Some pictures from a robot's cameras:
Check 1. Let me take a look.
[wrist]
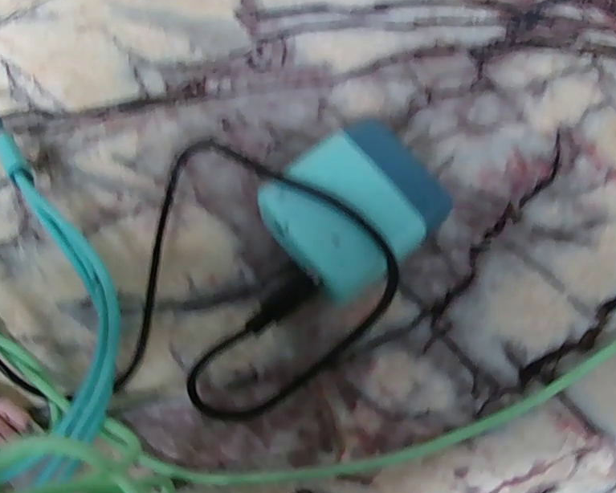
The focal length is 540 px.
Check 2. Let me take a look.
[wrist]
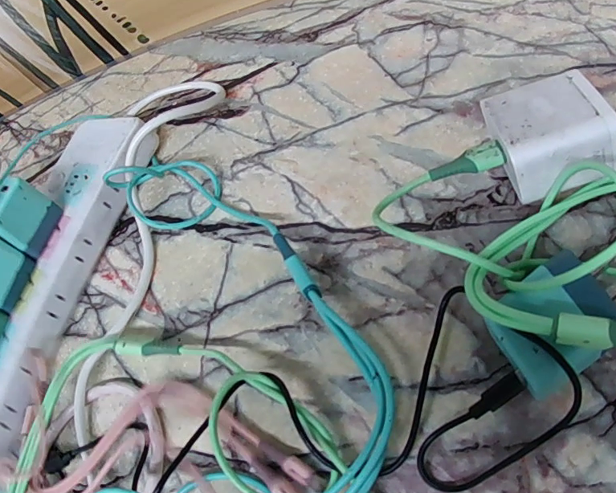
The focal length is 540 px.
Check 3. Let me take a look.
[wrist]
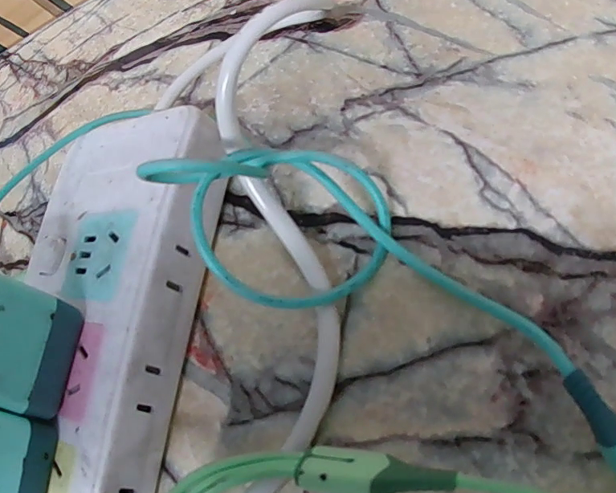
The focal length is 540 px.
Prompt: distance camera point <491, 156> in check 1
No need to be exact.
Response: 19 centimeters from the camera.

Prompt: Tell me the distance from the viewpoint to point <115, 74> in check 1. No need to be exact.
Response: Its depth is about 20 centimeters.

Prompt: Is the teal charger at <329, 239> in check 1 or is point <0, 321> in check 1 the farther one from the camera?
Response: Point <0, 321> in check 1, it's more distant.

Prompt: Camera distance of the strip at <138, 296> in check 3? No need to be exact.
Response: About 17 centimeters.

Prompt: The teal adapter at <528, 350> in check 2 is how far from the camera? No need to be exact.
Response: Depth: 19 centimeters.

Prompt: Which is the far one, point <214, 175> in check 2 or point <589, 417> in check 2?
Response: It would be point <214, 175> in check 2.

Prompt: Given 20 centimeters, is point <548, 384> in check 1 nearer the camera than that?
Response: Yes

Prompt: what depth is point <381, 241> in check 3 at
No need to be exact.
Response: 16 centimeters.

